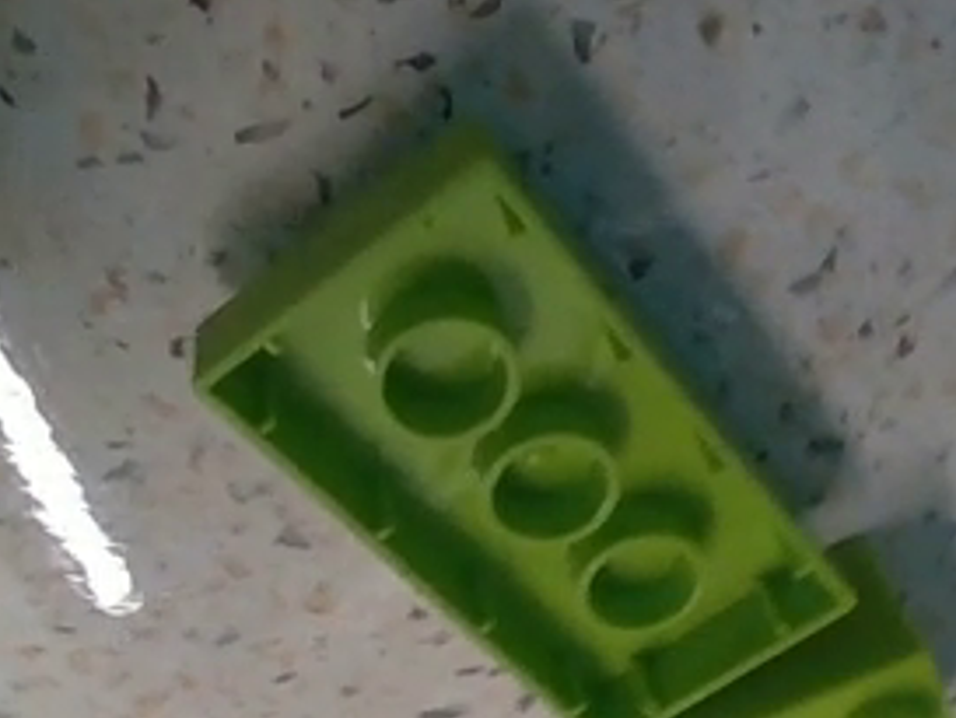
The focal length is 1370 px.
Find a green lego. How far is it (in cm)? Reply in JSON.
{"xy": [428, 359], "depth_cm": 11.7}
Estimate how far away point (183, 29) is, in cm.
11.1
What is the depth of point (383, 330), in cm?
11.3
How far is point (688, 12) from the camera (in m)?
0.11
